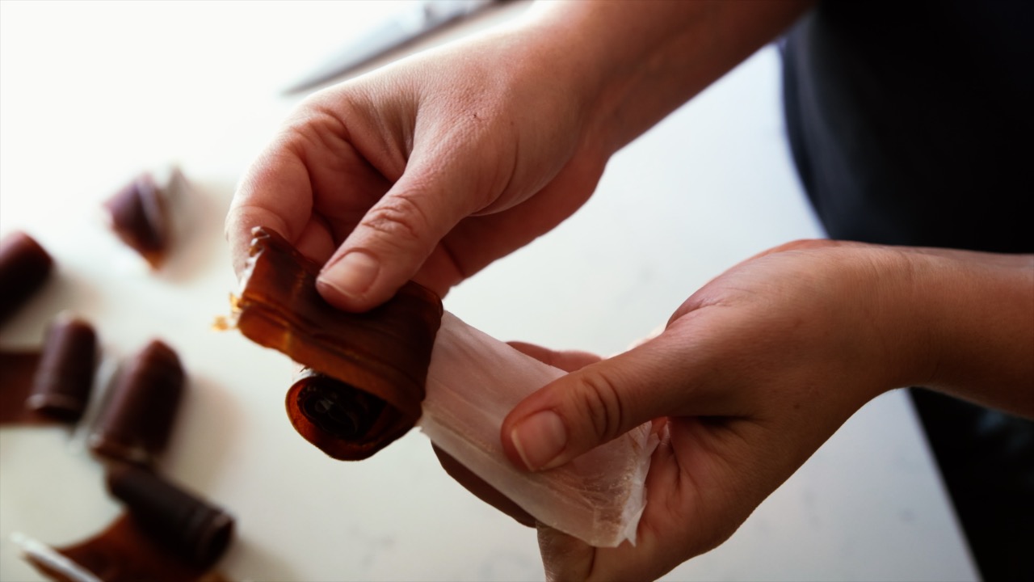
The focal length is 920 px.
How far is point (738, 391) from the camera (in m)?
0.268
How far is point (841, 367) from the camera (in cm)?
27.7
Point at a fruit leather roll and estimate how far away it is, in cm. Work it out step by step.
Position in the image: (428, 390)
Opposite edges: (242, 288), (642, 508)
Size in the image = √((642 − 242)² + (508 − 288)²) = 457 px
Real size ≈ 12.5 cm
Depth = focal length × real size / size in the image = 920 × 12.5 / 457 = 25.2 cm
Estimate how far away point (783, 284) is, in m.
0.275
